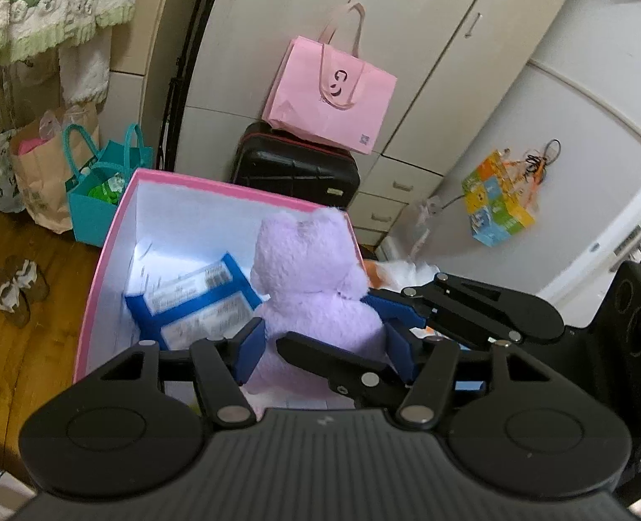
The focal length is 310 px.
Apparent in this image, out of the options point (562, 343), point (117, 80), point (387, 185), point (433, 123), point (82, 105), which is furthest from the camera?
point (387, 185)

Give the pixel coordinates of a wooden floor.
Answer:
(44, 341)

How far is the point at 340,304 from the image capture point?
15.1cm

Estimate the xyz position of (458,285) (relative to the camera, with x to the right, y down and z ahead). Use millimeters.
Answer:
(80, 15, 169)

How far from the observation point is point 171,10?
0.661 metres

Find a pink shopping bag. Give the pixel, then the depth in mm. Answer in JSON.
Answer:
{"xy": [332, 97], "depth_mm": 772}

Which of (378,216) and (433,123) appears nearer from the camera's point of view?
(433,123)

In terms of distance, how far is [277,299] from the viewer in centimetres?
15.4

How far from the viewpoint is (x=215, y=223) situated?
11.31 inches

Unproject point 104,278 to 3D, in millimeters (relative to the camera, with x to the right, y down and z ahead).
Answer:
(-144, 13, 172)

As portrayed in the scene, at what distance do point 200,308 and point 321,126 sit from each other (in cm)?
68.3

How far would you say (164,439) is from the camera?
4.8 centimetres

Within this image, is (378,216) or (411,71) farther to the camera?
(378,216)

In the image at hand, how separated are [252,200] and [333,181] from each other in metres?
0.626

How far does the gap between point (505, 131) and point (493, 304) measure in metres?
1.138

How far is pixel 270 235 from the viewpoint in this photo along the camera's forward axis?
14.8 centimetres

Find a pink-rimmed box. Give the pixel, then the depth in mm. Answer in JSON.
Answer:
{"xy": [110, 260], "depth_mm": 186}

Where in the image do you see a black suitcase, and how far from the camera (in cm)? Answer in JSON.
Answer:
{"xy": [295, 168], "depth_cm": 81.8}

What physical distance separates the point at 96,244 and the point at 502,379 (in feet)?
3.255

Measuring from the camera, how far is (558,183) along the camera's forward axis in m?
0.747

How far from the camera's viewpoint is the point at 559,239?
73.3cm

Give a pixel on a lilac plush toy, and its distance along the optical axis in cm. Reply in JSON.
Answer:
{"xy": [316, 285], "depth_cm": 14.9}
